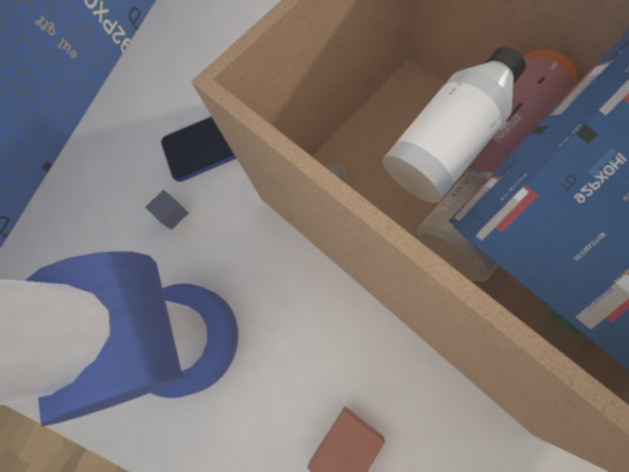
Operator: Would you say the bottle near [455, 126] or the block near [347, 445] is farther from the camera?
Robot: The block
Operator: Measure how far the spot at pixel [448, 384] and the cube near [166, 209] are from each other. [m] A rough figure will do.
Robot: 0.38 meters
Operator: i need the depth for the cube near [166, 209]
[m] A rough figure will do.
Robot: 0.45 meters
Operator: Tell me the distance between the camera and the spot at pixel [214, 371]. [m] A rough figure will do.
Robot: 0.38 meters
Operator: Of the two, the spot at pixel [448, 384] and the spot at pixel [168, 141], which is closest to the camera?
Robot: The spot at pixel [448, 384]
